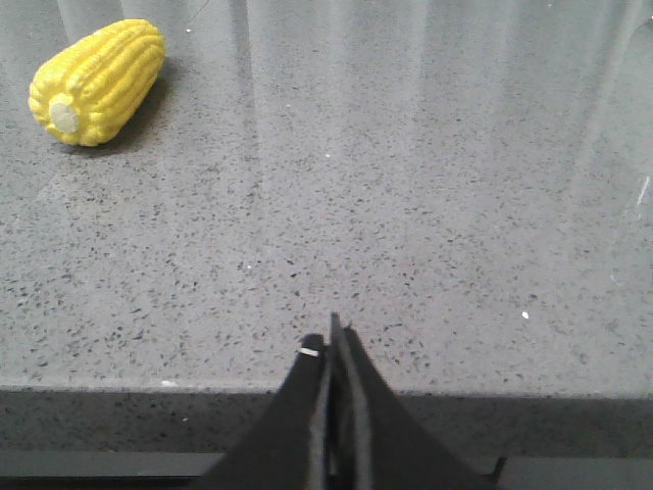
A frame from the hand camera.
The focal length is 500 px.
Q1. Left or right: where is the corn at (97, 81) relative to the jaws?
A1. left

Q2. How far ahead, along the approach direction, is the corn at (97, 81) from the gripper fingers (mm)? Roughly is fine.
A2. 192mm

